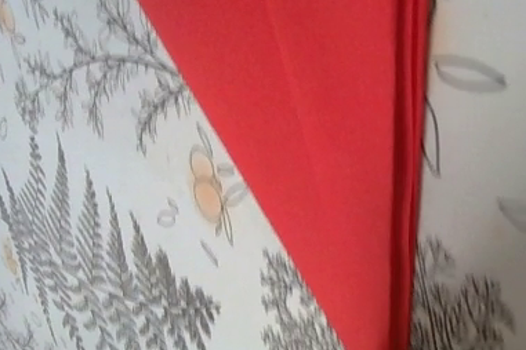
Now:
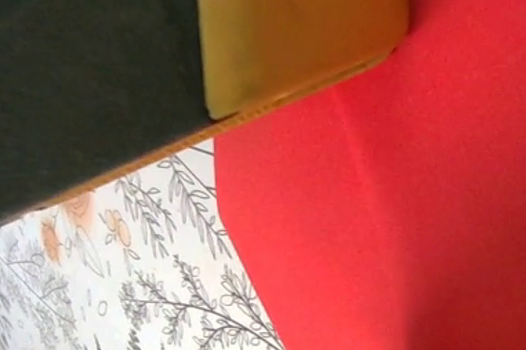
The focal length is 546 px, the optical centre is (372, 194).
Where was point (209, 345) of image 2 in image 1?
[96, 105]
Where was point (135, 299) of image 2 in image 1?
[28, 95]
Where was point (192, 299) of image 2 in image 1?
[75, 57]
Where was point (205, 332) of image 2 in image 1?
[91, 92]
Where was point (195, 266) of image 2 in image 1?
[72, 11]
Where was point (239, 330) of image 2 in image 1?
[119, 66]
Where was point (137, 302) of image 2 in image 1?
[30, 98]
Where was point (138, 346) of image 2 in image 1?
[38, 153]
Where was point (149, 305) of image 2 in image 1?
[41, 93]
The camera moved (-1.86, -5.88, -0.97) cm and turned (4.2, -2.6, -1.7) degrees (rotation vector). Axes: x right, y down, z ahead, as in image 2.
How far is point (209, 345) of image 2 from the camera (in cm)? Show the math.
In image 1: (96, 105)
Lens distortion: small
Without the rotation = (96, 105) rotated by (-4.2, 2.6, 1.7) degrees = (131, 140)
Parallax in y = 140 − 345 = -205 px
Pixels from centre = 140 − 194 = -54 px
Depth = (focal length × move down − pixels from centre × move ahead) / parallax = (546 × (-5.88) − (-54) × (-0.97)) / (-205) = (-3210.48 − 52.38) / (-205) = -3262.86 / (-205) = 15.9 cm
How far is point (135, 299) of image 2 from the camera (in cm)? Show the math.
In image 1: (28, 95)
Lens distortion: small
Without the rotation = (28, 95) rotated by (-4.2, 2.6, 1.7) degrees = (68, 129)
Parallax in y = 129 − 299 = -170 px
Pixels from centre = 129 − 194 = -65 px
Depth = (focal length × move down − pixels from centre × move ahead) / parallax = (546 × (-5.88) − (-65) × (-0.97)) / (-170) = (-3210.48 − 63.05) / (-170) = -3273.53 / (-170) = 19.3 cm
